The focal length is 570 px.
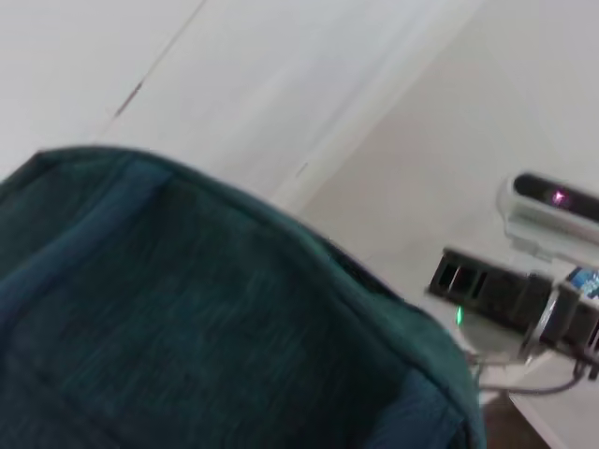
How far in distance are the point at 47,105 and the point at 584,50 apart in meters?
1.496

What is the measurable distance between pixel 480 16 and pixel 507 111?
277 mm

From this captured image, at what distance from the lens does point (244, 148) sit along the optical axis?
952mm

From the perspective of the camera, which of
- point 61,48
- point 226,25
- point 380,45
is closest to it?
point 61,48

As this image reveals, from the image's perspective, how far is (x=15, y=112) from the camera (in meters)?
0.488

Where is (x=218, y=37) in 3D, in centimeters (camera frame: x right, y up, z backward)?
(-8.4, 21.4, -64.5)

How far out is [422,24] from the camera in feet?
4.107

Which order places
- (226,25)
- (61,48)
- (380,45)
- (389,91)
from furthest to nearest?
(389,91) > (380,45) > (226,25) > (61,48)

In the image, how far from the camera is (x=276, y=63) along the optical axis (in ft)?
2.643

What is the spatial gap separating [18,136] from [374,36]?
725mm

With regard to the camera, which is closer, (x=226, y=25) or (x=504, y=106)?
(x=226, y=25)

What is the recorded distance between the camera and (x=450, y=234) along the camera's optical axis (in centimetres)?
164.3

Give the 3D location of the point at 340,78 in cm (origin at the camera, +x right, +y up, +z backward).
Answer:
(8.8, 28.0, -107.0)

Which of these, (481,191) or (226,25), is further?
(481,191)

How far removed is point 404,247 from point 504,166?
356mm

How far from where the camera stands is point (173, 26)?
22.33 inches

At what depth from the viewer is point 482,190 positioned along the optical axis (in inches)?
63.86

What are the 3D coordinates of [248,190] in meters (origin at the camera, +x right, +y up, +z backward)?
(-0.090, 0.075, -1.145)

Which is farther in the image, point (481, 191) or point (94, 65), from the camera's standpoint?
point (481, 191)

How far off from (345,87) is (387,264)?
68.5 centimetres

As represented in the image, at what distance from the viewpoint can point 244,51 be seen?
71.4cm

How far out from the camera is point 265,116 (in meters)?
0.919

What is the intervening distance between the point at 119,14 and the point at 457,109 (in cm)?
129.1
